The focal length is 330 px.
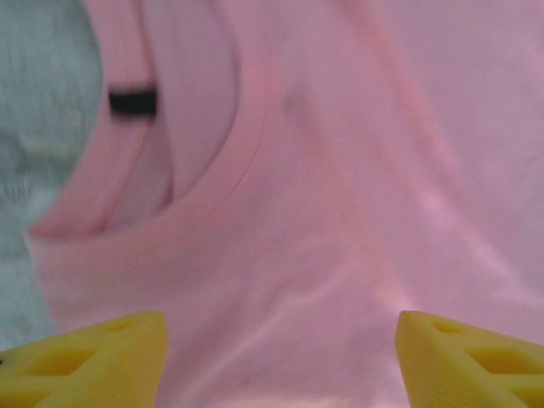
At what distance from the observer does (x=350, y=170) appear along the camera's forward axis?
18.8cm

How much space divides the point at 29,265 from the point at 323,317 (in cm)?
14.0

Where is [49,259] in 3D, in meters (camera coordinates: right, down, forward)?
(-0.100, 0.024, 0.145)

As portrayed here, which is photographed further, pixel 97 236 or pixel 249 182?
pixel 249 182

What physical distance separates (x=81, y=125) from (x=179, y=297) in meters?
0.09

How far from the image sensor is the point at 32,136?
0.486 ft

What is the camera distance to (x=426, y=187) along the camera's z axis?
0.20 m

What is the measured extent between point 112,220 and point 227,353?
0.08 m

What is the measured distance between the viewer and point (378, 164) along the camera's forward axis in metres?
0.19

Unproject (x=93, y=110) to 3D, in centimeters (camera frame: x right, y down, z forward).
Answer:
(-8.6, -4.4, 15.6)

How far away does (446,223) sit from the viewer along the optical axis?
0.20m

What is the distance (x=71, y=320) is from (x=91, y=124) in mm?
89

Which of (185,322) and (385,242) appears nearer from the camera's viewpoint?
(185,322)

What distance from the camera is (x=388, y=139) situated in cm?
19.6

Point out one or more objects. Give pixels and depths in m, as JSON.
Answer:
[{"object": "pink cloth", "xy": [340, 187], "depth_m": 0.185}, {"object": "collar", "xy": [212, 183], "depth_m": 0.167}]

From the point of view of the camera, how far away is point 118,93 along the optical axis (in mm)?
159

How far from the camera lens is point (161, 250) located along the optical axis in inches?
6.22

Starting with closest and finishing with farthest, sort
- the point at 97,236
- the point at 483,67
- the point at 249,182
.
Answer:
the point at 97,236 < the point at 249,182 < the point at 483,67
